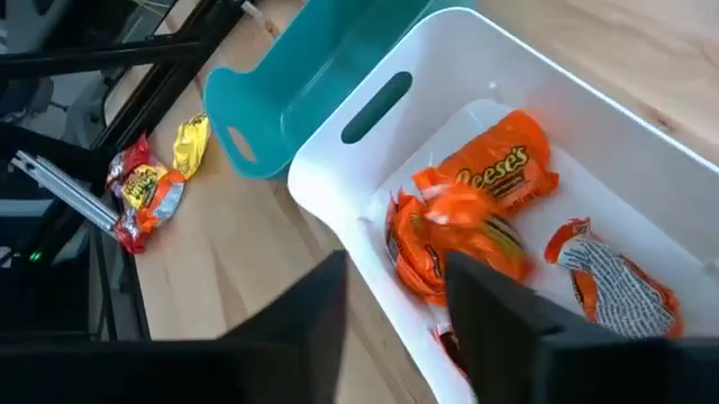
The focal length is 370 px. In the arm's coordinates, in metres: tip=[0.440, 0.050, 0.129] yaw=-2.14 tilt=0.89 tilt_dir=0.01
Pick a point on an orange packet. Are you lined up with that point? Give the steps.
Orange packet: at (500, 163)
Where the gripper would land, going straight down: (511, 298)
Error right in the picture ≈ 0.010 m (measured parallel to the ground, though from here the point appears left of the landing spot)
Error up in the picture ≈ 0.074 m
Picture right, in the arm's axes = (cos(yaw), sin(yaw)) = (cos(-2.14), sin(-2.14)) = (-0.539, -0.842)
Picture up, in the arm's axes = (-sin(yaw), cos(yaw)) = (0.842, -0.539)
Move = error right * picture right + error up * picture up = 0.010 * (-0.539, -0.842) + 0.074 * (0.842, -0.539) = (0.057, -0.048) m
New position = tip + move = (0.440, 0.050) + (0.057, -0.048) = (0.497, 0.002) m
Distance to move = sqrt(0.057^2 + (-0.048)^2) = 0.075 m
Lined up (within 0.02 m)? 0.075 >= 0.02, so no
